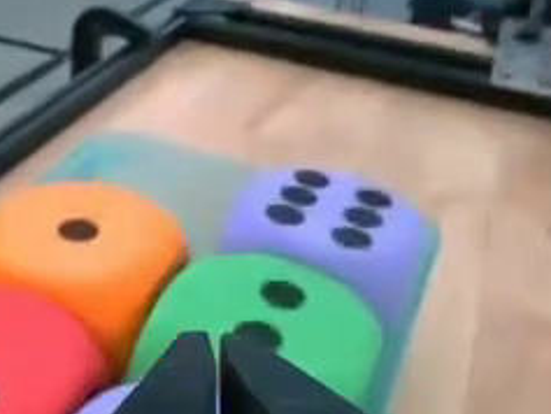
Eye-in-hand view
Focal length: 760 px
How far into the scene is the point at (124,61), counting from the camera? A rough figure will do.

629mm

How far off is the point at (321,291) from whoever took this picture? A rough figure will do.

292mm

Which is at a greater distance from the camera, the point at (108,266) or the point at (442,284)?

the point at (442,284)

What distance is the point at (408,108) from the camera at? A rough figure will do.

663mm

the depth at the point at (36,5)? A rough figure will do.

3359mm

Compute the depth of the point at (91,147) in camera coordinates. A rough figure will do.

401mm

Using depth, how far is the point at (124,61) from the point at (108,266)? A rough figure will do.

378mm

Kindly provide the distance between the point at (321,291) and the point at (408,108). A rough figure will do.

399mm

